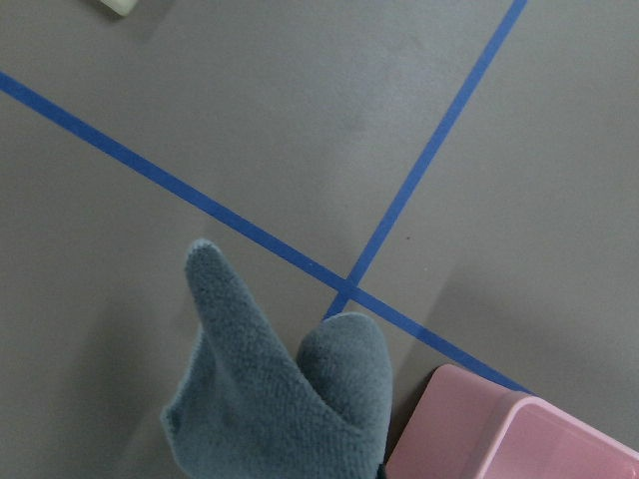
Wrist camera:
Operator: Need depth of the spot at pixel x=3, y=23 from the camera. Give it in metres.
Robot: approx. 0.287 metres
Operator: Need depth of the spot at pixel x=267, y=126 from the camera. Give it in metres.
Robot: approx. 0.325 metres
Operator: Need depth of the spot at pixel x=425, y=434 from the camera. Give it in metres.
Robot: approx. 0.322 metres
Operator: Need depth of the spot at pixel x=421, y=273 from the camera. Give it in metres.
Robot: approx. 0.355 metres
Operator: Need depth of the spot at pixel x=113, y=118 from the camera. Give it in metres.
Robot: approx. 0.303 metres
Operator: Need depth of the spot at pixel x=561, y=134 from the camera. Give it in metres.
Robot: approx. 0.380 metres
